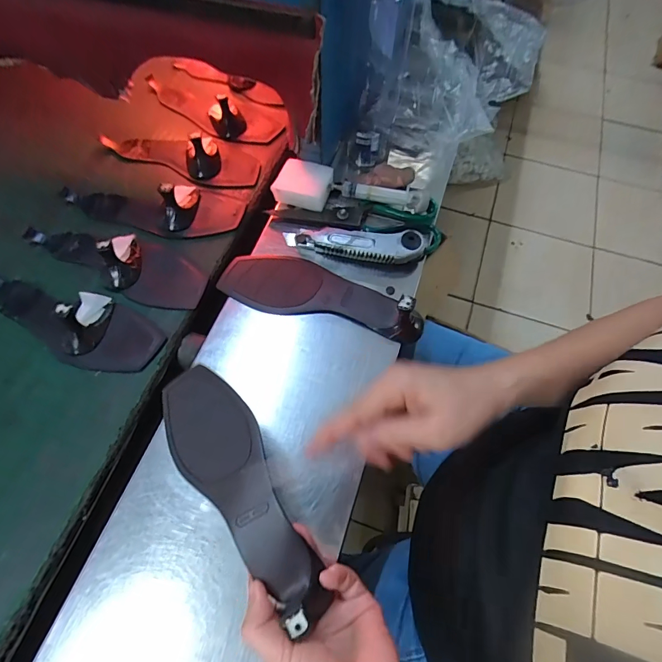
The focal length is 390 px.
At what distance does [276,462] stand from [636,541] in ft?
0.89

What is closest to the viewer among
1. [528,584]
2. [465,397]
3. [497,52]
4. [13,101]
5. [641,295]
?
[528,584]

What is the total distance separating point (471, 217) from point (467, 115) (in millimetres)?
1175

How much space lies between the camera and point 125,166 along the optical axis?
0.56m

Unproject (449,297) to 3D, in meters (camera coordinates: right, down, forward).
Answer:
(0.419, -0.119, 1.374)

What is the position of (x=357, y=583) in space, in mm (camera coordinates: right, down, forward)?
(20, 188, 290)

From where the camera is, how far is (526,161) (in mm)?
1715

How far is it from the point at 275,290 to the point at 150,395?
6.75 inches

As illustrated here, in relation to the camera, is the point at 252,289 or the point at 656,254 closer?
the point at 252,289

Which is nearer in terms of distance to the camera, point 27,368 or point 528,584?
point 528,584

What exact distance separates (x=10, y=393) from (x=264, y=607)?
13.43 inches

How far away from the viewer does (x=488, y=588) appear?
10.34 inches

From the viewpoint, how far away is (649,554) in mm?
172

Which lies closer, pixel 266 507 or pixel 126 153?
pixel 266 507

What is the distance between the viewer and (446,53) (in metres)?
0.48

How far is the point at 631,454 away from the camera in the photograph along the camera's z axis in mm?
194

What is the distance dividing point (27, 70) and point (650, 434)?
783mm

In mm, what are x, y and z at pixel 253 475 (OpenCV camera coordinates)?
(-58, 108, 291)

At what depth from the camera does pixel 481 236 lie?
158.8 cm

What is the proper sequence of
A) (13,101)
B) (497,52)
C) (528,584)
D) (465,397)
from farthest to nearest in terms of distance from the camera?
(497,52), (13,101), (465,397), (528,584)

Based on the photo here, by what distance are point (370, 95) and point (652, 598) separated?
562 millimetres

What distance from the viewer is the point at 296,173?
0.48 meters

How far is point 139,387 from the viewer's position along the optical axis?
409 millimetres
